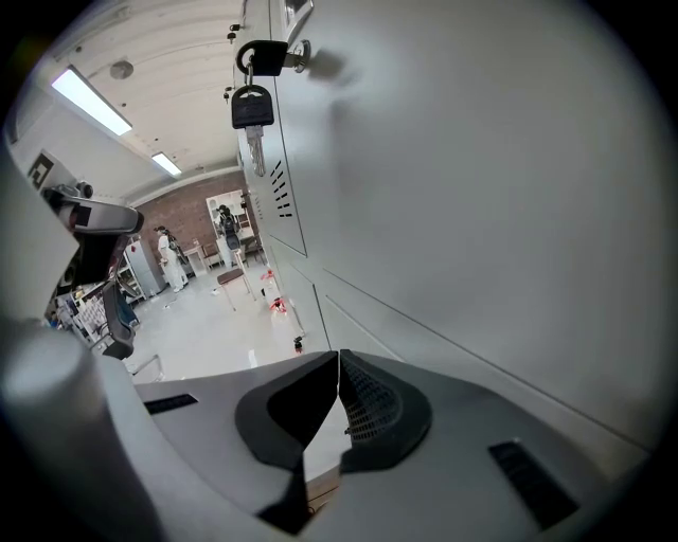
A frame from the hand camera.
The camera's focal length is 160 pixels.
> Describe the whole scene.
A gripper with dark finger pads is close to a large light grey metal cabinet that has keys hanging from its lock. Behind it is a room with a pale, shiny floor, ceiling lights and a brown wall at the far end. People and some furniture can be seen in the background.
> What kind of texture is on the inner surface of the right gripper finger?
A dark grid-like mesh texture.
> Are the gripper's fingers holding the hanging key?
No, they aren't.
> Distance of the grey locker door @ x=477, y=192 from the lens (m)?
Approximately 0.03 metres.
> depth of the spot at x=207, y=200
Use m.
Approximately 3.02 metres.
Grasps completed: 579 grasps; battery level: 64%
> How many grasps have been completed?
579 grasps have been completed.
